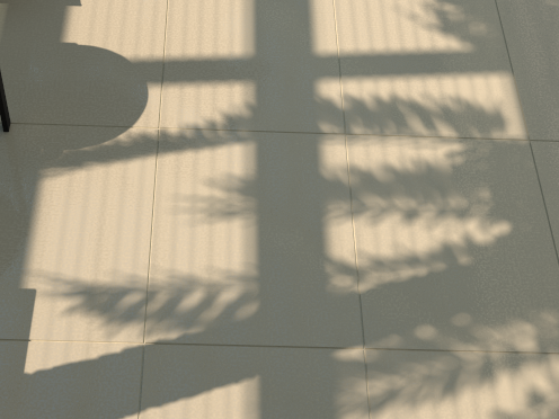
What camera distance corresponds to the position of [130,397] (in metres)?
3.44

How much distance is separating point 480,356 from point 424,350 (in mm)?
210

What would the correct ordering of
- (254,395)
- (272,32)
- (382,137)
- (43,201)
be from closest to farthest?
(254,395) < (43,201) < (382,137) < (272,32)

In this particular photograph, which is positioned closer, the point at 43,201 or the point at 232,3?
the point at 43,201

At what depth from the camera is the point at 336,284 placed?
12.6 ft

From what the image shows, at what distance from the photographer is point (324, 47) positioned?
188 inches

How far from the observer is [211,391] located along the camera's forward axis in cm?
348

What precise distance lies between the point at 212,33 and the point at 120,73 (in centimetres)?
52

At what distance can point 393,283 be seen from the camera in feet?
12.7

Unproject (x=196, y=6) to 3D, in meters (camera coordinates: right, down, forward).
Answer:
(-0.41, -0.99, 4.92)

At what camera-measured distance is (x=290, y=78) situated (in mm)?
4621

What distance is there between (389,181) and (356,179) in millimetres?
139

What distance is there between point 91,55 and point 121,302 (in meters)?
1.43

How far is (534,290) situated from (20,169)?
2159 mm

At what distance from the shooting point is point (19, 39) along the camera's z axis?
15.3ft

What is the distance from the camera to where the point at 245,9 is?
4.93m

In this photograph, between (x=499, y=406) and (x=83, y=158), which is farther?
(x=83, y=158)

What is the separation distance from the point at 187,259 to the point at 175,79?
3.47ft

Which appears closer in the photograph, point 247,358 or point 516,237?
point 247,358

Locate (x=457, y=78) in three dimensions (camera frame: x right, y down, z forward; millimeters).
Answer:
(826, -605, 4706)

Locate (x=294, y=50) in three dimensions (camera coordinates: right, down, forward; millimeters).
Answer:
(69, -748, 4757)

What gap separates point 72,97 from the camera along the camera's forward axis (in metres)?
4.43

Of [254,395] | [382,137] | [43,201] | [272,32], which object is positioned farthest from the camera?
[272,32]
